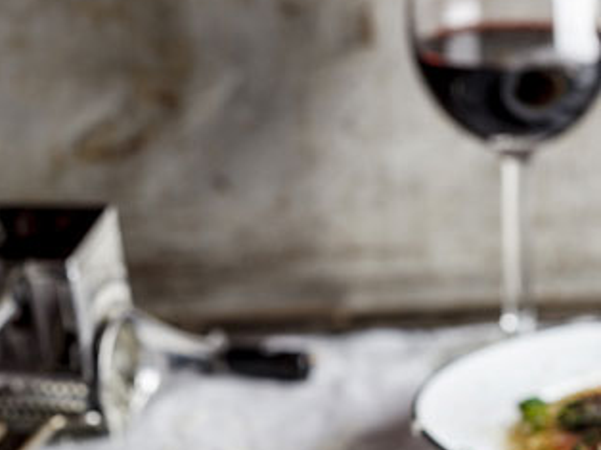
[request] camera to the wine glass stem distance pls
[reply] 1144 mm
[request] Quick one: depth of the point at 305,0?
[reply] 1119 mm
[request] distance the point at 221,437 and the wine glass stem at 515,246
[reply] 250 mm
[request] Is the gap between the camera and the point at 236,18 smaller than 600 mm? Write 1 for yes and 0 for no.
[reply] 0
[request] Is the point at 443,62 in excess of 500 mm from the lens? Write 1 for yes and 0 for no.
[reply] 1
